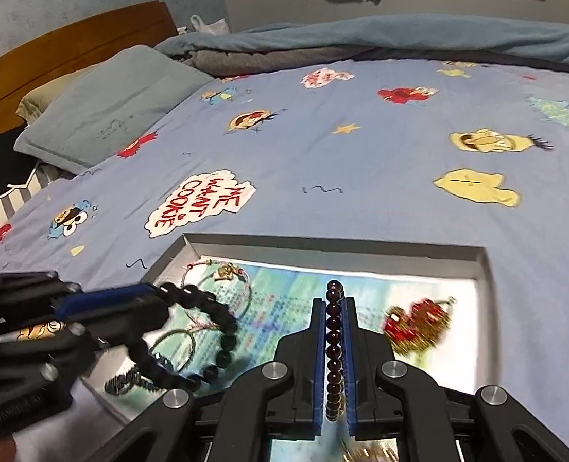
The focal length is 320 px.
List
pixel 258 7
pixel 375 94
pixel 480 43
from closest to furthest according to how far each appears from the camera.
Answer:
pixel 375 94 → pixel 480 43 → pixel 258 7

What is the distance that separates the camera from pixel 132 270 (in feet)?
1.17

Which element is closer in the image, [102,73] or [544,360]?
[544,360]

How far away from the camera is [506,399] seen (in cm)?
5.4

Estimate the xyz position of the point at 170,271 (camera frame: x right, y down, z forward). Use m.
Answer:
(-0.121, 0.042, 0.318)

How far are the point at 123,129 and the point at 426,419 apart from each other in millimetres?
922

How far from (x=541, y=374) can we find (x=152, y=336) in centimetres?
31.7

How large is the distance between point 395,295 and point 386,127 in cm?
34.6

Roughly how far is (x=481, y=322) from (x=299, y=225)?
0.21 metres

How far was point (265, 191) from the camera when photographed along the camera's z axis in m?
0.42

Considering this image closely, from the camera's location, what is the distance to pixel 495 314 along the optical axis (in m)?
0.15

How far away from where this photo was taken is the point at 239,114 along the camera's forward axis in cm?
72.3

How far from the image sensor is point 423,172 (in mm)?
354

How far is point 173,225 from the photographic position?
0.40 metres

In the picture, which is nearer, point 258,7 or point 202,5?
point 202,5

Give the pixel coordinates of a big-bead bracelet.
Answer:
(202, 337)

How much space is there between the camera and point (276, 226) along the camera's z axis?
13.71 inches

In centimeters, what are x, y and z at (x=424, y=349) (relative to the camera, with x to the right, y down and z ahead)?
(9.1, 8.0, 18.7)
